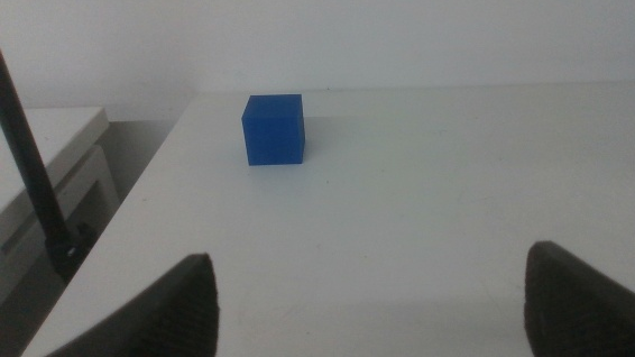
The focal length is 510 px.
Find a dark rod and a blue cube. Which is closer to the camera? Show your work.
Dark rod: at (16, 127), depth ≈ 41.9 cm
Blue cube: at (273, 117), depth ≈ 46.5 cm
Comparison: 41.9 < 46.5
Closer to the camera: dark rod
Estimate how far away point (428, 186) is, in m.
0.453
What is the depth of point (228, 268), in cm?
36.9
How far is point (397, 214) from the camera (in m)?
0.418
